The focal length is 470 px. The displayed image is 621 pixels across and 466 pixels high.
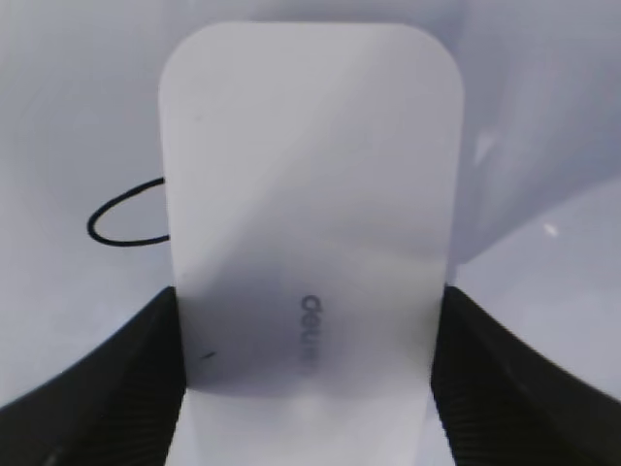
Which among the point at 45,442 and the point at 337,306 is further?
the point at 337,306

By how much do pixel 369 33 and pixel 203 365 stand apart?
0.272ft

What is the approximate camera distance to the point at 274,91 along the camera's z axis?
94mm

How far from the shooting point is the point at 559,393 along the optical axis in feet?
0.24

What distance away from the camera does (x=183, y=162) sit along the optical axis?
0.321 ft

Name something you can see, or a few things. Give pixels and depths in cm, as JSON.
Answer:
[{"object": "eraser", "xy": [311, 195], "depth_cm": 10.0}]

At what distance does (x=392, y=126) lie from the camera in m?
0.10

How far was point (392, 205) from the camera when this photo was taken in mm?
101

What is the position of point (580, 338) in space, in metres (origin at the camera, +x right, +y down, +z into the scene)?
(0.087, 0.040, 0.155)

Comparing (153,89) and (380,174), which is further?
(153,89)

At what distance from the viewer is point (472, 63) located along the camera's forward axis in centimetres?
12.1

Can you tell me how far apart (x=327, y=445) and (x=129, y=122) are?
0.10m

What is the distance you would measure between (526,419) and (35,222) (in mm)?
135

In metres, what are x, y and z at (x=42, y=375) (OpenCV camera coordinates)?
(-0.092, 0.054, 0.163)

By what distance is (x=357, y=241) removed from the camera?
103 mm

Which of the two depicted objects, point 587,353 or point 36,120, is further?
point 587,353

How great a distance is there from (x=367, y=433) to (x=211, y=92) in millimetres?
92

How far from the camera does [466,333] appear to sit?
9.4 cm
